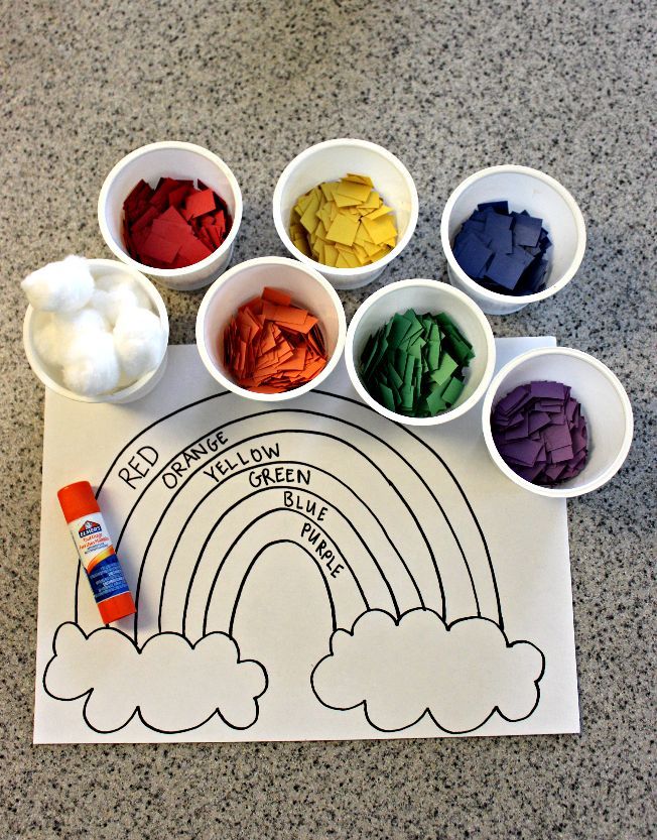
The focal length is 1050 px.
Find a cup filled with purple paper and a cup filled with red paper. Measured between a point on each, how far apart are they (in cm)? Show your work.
Cup filled with purple paper: at (556, 422), depth ≈ 50.4 cm
Cup filled with red paper: at (346, 210), depth ≈ 51.3 cm
Offset in the image plane ≈ 14.5 cm
Depth offset = 51.3 - 50.4 = 0.9 cm
Distance = sqrt(offset in the image plane^2 + depth offset^2) = sqrt(14.5^2 + 0.9^2) = 14.5 cm
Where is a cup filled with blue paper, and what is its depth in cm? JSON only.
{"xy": [511, 237], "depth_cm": 50.9}
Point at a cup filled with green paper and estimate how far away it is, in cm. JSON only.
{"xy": [419, 352], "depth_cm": 49.8}
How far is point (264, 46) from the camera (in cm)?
54.6
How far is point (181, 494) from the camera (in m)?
0.52
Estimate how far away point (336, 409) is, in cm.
52.6
